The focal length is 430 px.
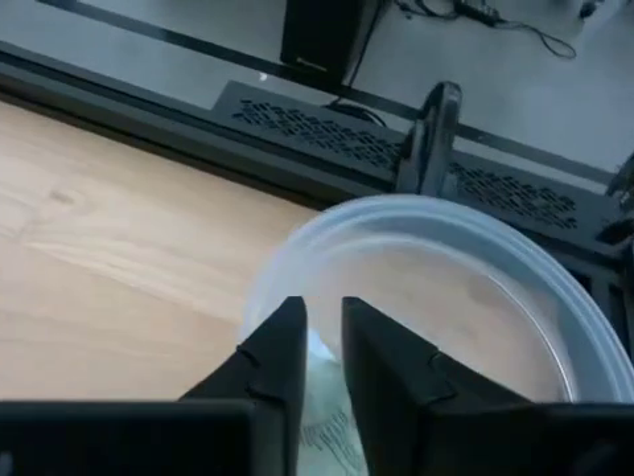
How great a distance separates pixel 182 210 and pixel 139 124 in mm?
48

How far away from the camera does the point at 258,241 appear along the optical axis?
7.37 inches

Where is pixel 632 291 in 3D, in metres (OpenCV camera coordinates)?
(0.133, 0.023, 0.194)

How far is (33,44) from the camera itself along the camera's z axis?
1182mm

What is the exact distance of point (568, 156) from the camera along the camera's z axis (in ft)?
5.400

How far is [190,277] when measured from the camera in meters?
0.171

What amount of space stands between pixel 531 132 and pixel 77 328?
1816 millimetres

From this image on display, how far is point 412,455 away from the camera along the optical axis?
0.205 feet

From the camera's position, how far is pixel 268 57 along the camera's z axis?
1514 millimetres

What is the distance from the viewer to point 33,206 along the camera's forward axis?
0.563 feet

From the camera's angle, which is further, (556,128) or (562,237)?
(556,128)

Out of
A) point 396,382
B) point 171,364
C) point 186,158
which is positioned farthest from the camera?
point 186,158

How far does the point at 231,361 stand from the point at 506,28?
2.385 meters

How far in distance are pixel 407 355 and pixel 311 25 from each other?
4.834 feet

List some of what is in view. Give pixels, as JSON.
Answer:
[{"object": "clear bin", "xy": [476, 284]}, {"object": "packet", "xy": [329, 421]}]

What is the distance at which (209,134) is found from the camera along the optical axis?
7.76 inches

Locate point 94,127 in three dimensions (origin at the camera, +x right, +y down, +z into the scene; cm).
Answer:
(-10.9, -5.4, 19.9)

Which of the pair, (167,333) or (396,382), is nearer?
(396,382)
